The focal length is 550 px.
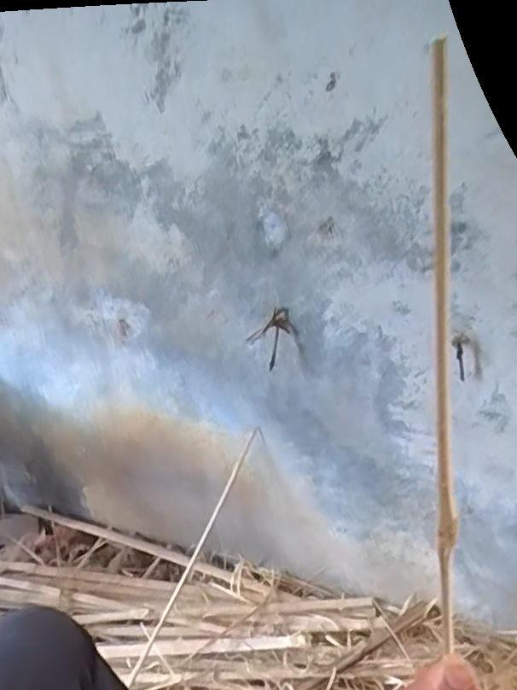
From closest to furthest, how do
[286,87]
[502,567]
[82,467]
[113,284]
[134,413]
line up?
[286,87], [502,567], [113,284], [134,413], [82,467]

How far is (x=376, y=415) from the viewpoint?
0.781 m

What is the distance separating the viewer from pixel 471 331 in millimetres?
673

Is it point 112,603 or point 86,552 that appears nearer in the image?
point 112,603

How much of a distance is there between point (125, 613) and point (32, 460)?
42.2 centimetres

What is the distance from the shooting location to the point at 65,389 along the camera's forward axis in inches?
40.99

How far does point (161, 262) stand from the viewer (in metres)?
0.829

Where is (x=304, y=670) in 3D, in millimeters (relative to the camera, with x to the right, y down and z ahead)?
(70, 492, 829)

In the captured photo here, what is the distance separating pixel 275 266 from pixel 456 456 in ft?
1.173

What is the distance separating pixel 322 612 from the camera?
2.996 feet

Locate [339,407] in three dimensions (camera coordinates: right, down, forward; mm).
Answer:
(119, 93, 809)

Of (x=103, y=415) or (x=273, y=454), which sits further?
(x=103, y=415)

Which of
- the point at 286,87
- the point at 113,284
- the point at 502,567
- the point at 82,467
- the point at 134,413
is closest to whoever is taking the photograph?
the point at 286,87

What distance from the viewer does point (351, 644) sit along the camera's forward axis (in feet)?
2.782

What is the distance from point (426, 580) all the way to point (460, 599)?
55 mm

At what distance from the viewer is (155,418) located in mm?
986

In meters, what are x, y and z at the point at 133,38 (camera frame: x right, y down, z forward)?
(-0.166, -0.406, 0.727)

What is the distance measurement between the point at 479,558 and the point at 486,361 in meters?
0.317

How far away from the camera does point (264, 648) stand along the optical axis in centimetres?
86.1

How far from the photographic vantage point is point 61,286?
94.2 centimetres

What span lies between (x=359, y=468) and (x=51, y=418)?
0.633m

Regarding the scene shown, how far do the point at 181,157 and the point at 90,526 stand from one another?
2.601 feet

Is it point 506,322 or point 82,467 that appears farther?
point 82,467
